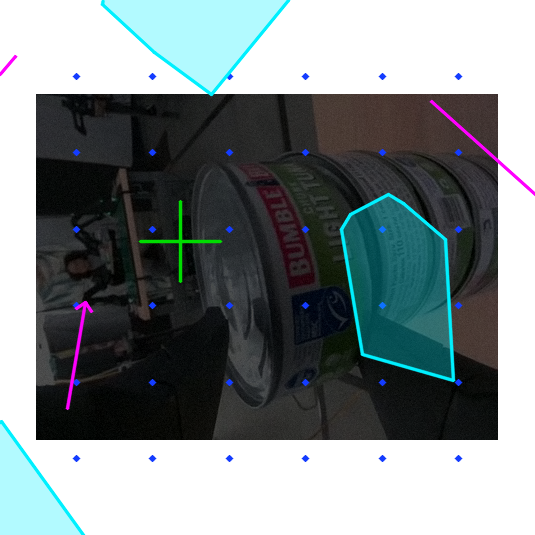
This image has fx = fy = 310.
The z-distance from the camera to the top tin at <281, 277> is 0.084m.
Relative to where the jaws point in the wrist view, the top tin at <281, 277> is 0.025m up.
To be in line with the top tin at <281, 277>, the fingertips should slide 0.005m to the left.
